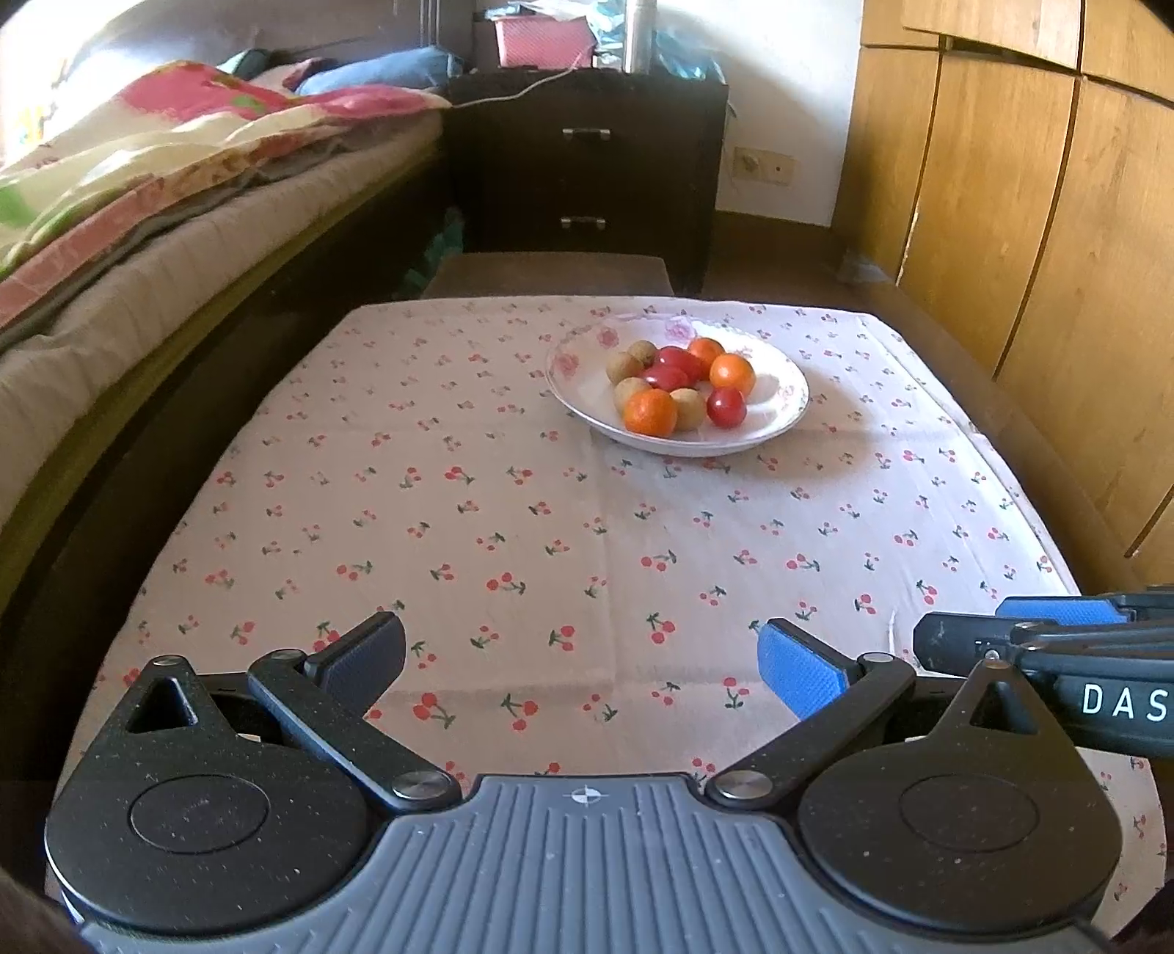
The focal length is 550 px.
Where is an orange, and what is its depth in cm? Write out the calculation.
Location: (650, 412)
Opposite edges: (625, 405), (677, 418)
Apparent span = √((677 - 625)² + (418 - 405)²) = 54 px
Real span ≈ 3.2 cm
Distance = focal length × real span / apparent span = 550 × 3.2 / 54 = 32.6 cm
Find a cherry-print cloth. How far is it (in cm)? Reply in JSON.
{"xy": [580, 591], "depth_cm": 26.8}
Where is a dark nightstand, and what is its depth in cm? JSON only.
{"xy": [601, 160], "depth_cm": 95.6}
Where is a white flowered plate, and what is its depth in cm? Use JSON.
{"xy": [577, 365], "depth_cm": 39.6}
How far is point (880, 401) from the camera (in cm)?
40.7
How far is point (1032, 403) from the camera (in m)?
0.668
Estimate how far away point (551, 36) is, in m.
0.904
